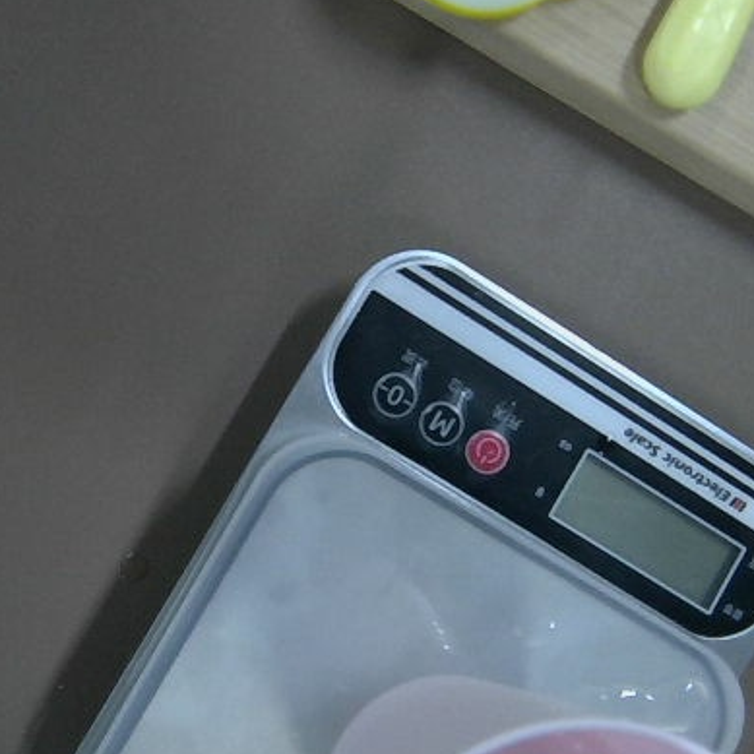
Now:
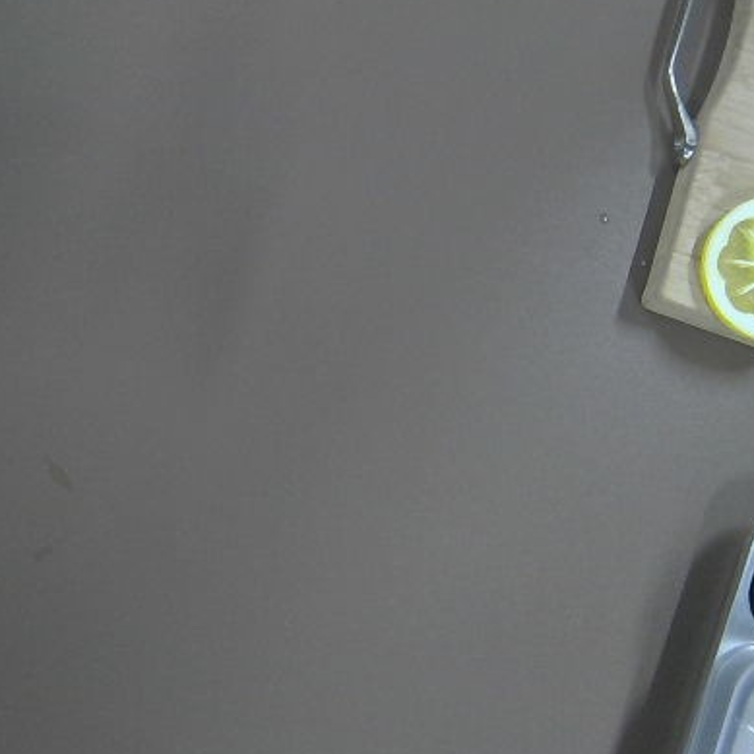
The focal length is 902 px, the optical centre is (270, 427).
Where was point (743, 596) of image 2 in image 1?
[325, 361]
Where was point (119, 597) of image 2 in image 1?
out of view
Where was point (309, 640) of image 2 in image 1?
out of view
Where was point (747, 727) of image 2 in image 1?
[265, 529]
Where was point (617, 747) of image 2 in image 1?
[136, 544]
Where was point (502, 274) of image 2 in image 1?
out of view
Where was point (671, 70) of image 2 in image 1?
out of view
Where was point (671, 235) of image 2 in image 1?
out of view
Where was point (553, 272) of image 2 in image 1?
out of view
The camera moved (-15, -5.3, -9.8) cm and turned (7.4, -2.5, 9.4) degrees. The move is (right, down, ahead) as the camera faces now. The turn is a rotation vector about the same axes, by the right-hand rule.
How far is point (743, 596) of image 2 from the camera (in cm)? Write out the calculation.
Match in image 1: (325, 361)
Lens distortion: small
Corrected for the turn = (325, 361) rotated by (-7.4, 2.5, -9.4) degrees = (362, 466)
Shift in x = 362 - 743 = -381 px
Pixels from centre = 362 - 270 = 92 px
Depth = (focal length × move right - pixels from centre × move ahead) / shift = (902 × (-15) - 92 × (-9.8)) / (-381) = (-13530 - (-901.6)) / (-381) = -12628.4 / (-381) = 33.1 cm
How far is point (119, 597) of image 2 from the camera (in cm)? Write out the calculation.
Match in image 1: out of view, so can't triangulate
Depth by eye ≈ 33.8 cm
